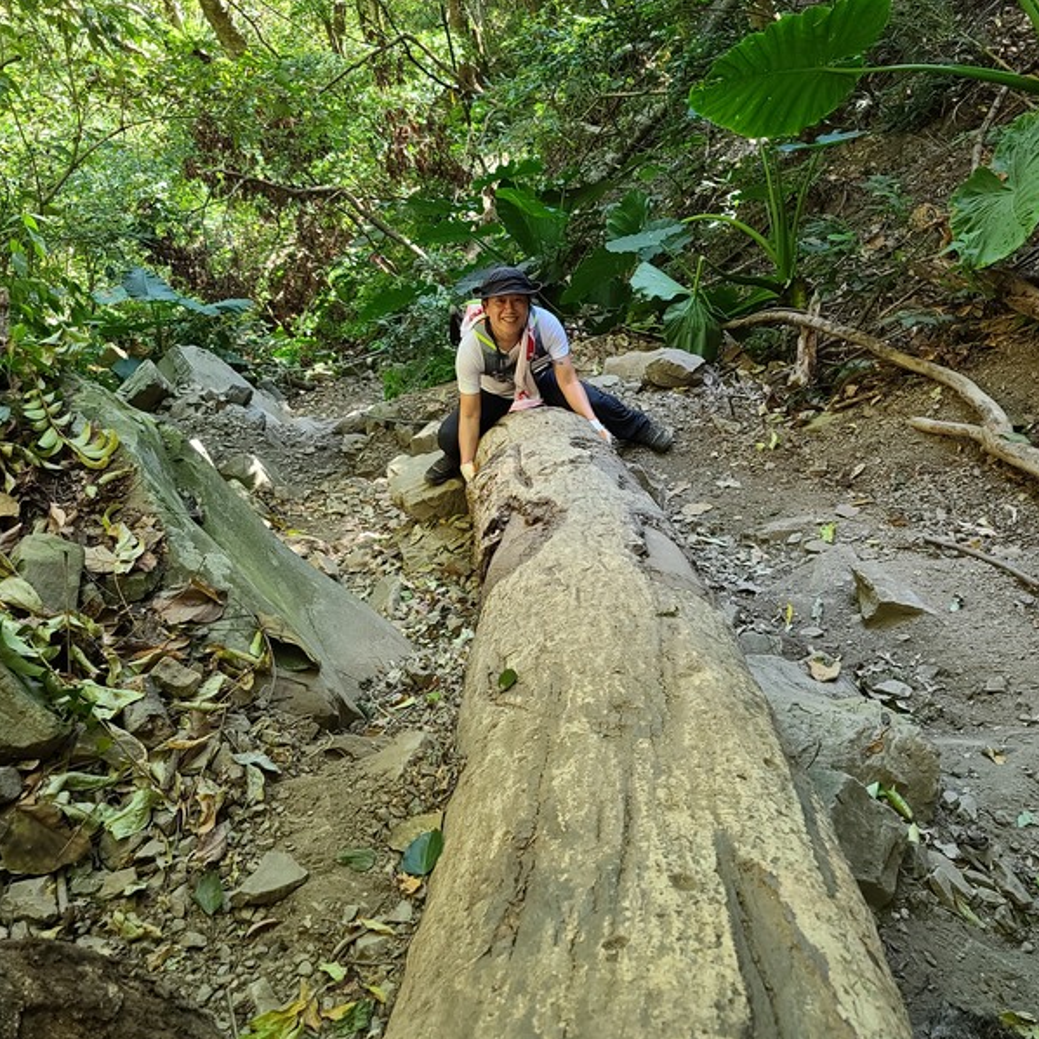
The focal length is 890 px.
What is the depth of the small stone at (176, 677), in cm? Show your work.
Edges: (151, 668), (198, 690)
Physical size ≈ 13.9 cm
Size in the image = √((198 − 151)² + (690 − 668)²) = 52 px
Distance = focal length × physical size / size in the image = 890 × 13.9 / 52 = 237.9 cm
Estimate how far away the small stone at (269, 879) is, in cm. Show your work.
Edges: (289, 854), (239, 907)
Physical size ≈ 16.3 cm
Size in the image = √((289 − 239)² + (907 − 854)²) = 73 px
Distance = focal length × physical size / size in the image = 890 × 16.3 / 73 = 198.7 cm
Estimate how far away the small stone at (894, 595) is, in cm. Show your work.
Edges: (859, 611), (934, 611)
Physical size ≈ 26.4 cm
Size in the image = 934 − 859 = 75 px
Distance = focal length × physical size / size in the image = 890 × 26.4 / 75 = 313.3 cm
